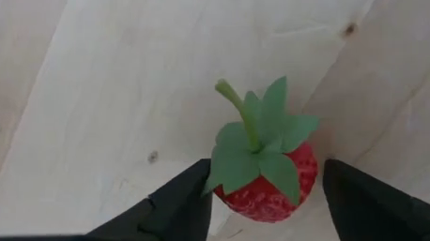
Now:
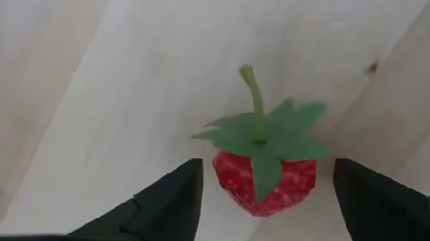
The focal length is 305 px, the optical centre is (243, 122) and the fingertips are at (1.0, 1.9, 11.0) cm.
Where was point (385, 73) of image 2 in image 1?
[363, 35]
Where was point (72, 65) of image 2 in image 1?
[45, 41]
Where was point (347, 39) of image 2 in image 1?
[321, 0]
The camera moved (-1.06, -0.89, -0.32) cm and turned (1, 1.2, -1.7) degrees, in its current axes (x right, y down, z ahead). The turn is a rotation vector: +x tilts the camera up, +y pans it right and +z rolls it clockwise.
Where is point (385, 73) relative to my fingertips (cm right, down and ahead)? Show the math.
In image 1: (363, 35)
Lens distortion: small
Without the rotation = (363, 35) rotated by (-1, -1.2, 1.7) degrees = (358, 45)
Shift in y = 45 − 73 = -28 px
Pixels from centre = 45 − 122 = -77 px
Depth = (focal length × move down − pixels from centre × move ahead) ÷ shift = (305 × (-0.89) − (-77) × (-0.32)) ÷ (-28) = (-271.45 − 24.64) ÷ (-28) = -296.09 ÷ (-28) = 10.6 cm
Right of the camera = (x − centre x) × depth ÷ focal length = (385 − 243) × 10.6 ÷ 305 = 4.9 cm
Down from the camera = (y − centre y) × depth ÷ focal length = (73 − 122) × 10.6 ÷ 305 = -1.7 cm
From the fingertips = (right, down, depth) − fingertips = (4.9, -1.7, 10.6) − (1.0, 1.9, 11.0) = (3.9, -3.6, -0.4) cm
Between the fingers? no
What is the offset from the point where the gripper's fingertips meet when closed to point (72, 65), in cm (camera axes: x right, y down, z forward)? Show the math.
In image 1: (45, 41)
Lens distortion: small
Without the rotation = (45, 41) rotated by (-1, -1.2, 1.7) degrees = (39, 40)
Shift in x = 39 − 72 = -33 px
Pixels from centre = 39 − 243 = -204 px
Depth = (focal length × move right − pixels from centre × move ahead) ÷ shift = (305 × (-1.06) − (-204) × (-0.32)) ÷ (-33) = (-323.3 − 65.28) ÷ (-33) = -388.58 ÷ (-33) = 11.8 cm
Right of the camera = (x − centre x) × depth ÷ focal length = (72 − 243) × 11.8 ÷ 305 = -6.6 cm
Down from the camera = (y − centre y) × depth ÷ focal length = (65 − 122) × 11.8 ÷ 305 = -2.2 cm
From the fingertips = (right, down, depth) − fingertips = (-6.6, -2.2, 11.8) − (1.0, 1.9, 11.0) = (-7.6, -4.1, 0.8) cm
Between the fingers? no
